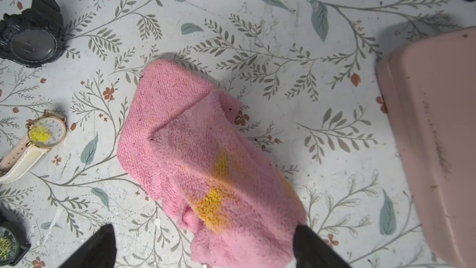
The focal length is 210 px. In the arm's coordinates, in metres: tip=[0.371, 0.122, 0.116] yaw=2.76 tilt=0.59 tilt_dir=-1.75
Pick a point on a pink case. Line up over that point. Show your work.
Pink case: at (452, 153)
Where the gripper would land: (217, 207)
Offset right in the image ≈ 0.167 m
Offset up in the image ≈ 0.035 m
Image right, in the arm's axes = (cos(yaw), sin(yaw)) = (cos(2.76), sin(2.76)) = (-0.928, 0.372)
Image up, in the arm's axes = (-sin(yaw), cos(yaw)) = (-0.372, -0.928)
Move = offset right × image right + offset up × image up = 0.167 × (-0.928, 0.372) + 0.035 × (-0.372, -0.928) = (-0.168, 0.030) m
New position = tip + move = (0.371, 0.122) + (-0.168, 0.030) = (0.203, 0.152) m
Length of the move = √((-0.168)² + 0.030²) = 0.171 m
Already lined up (within 0.02 m)? 0.171 ≥ 0.02, so no
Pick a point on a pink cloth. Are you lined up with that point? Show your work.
Pink cloth: at (202, 166)
Where the gripper would land: (217, 207)
Offset right in the image ≈ -0.012 m
Offset up in the image ≈ 0.024 m
Image right, in the arm's axes = (cos(yaw), sin(yaw)) = (cos(2.76), sin(2.76)) = (-0.928, 0.372)
Image up, in the arm's axes = (-sin(yaw), cos(yaw)) = (-0.372, -0.928)
Move = offset right × image right + offset up × image up = -0.012 × (-0.928, 0.372) + 0.024 × (-0.372, -0.928) = (0.002, -0.027) m
New position = tip + move = (0.371, 0.122) + (0.002, -0.027) = (0.373, 0.095) m
Length of the move = √(0.002² + (-0.027)²) = 0.027 m
Lined up (within 0.02 m)? 0.027 ≥ 0.02, so no
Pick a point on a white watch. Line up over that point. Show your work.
White watch: at (47, 130)
Where the gripper would land: (217, 207)
Offset right in the image ≈ -0.177 m
Offset up in the image ≈ 0.049 m
Image right, in the arm's axes = (cos(yaw), sin(yaw)) = (cos(2.76), sin(2.76)) = (-0.928, 0.372)
Image up, in the arm's axes = (-sin(yaw), cos(yaw)) = (-0.372, -0.928)
Move = offset right × image right + offset up × image up = -0.177 × (-0.928, 0.372) + 0.049 × (-0.372, -0.928) = (0.146, -0.111) m
New position = tip + move = (0.371, 0.122) + (0.146, -0.111) = (0.517, 0.011) m
Length of the move = √(0.146² + (-0.111)²) = 0.183 m
Already lined up (within 0.02 m)? 0.183 ≥ 0.02, so no
